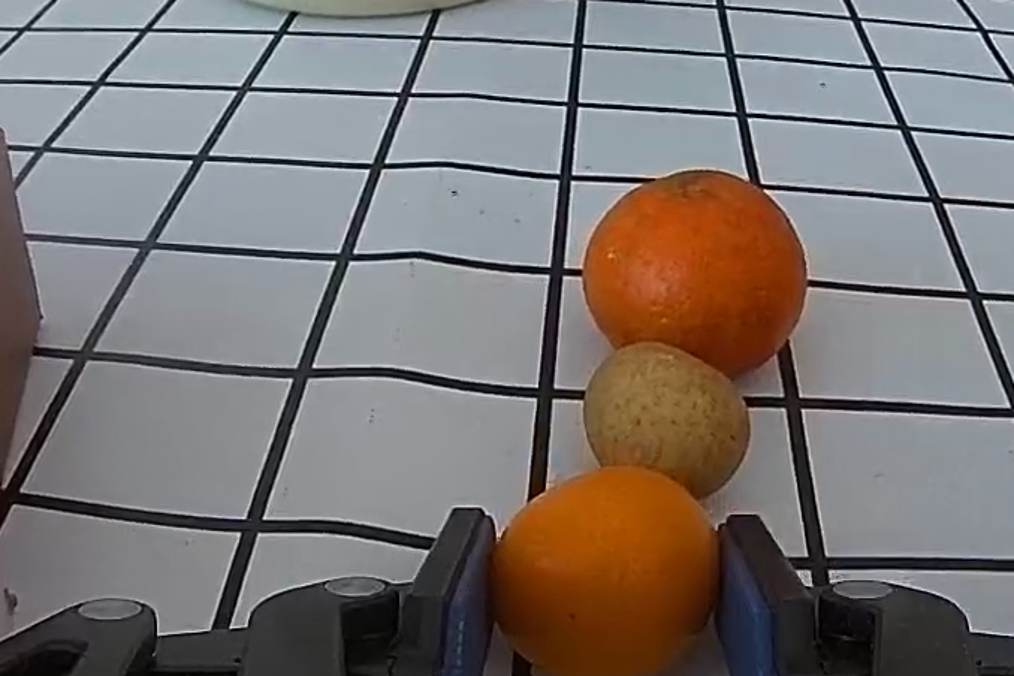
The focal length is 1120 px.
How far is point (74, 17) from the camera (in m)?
0.34
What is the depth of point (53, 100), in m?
0.29
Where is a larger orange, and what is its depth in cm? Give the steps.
Pixel: (697, 260)
Edge pixels: (590, 238), (804, 295)
Size in pixels = sqrt((804 - 590)**2 + (295 - 238)**2) = 221 px
True size ~ 4.1 cm
Depth = focal length * true size / size in pixels = 1120 * 4.1 / 221 = 20.8 cm
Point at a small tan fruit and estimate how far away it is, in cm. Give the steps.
Pixel: (672, 416)
Edge pixels: (586, 389), (748, 442)
Size in pixels = sqrt((748 - 586)**2 + (442 - 389)**2) = 170 px
True size ~ 2.8 cm
Depth = focal length * true size / size in pixels = 1120 * 2.8 / 170 = 18.4 cm
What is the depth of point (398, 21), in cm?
34.9
